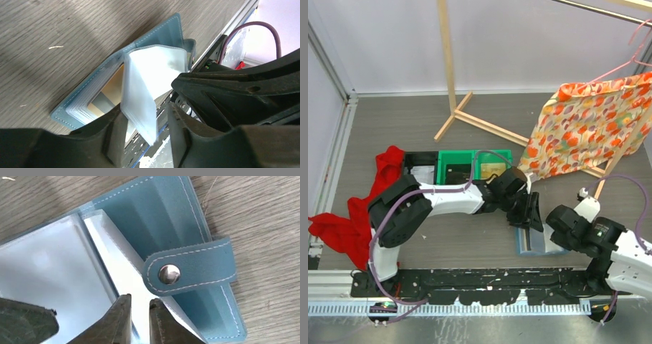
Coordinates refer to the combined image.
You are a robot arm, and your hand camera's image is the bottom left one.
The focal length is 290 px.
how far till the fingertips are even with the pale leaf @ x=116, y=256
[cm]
~2.4 centimeters
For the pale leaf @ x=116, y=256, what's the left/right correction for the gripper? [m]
left: 0.013 meters
